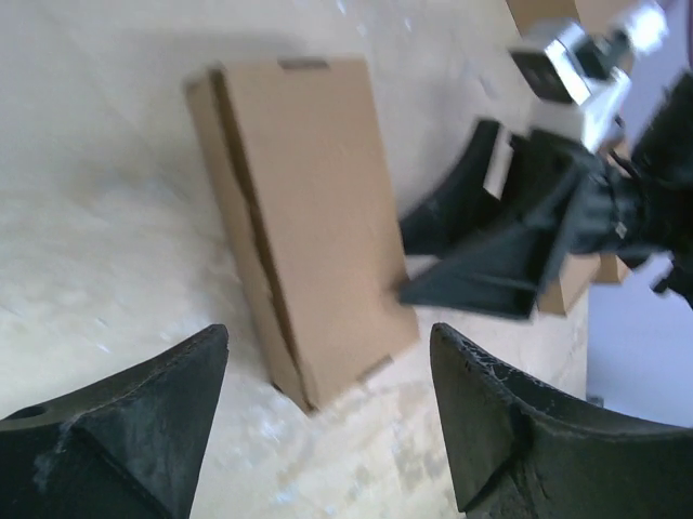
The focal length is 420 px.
If I'm looking through this camera, how far away is the spot at pixel x=455, y=452? (Unit: centimeters) Tell me briefly.
About 11.7 centimeters from the camera.
If I'm looking through this camera, how far away is the spot at pixel x=474, y=285? (Unit: centimeters) Tell me briefly.
I'd estimate 25.1 centimeters.
distance camera the spot at pixel x=335, y=478
(Unit: centimeters) Tell me briefly.
About 31.3 centimeters from the camera.
Tell me how far it is between the spot at pixel x=76, y=91 and the spot at pixel x=455, y=452. (Unit: centimeters) Tell me briefly.
About 21.6 centimeters apart.
Let me know the depth of the spot at pixel x=604, y=349. (Unit: centimeters) Tell me briefly.
I'd say 67.9 centimeters.
Is the spot at pixel x=196, y=199 at a shallower depth than the spot at pixel x=76, y=91?
no
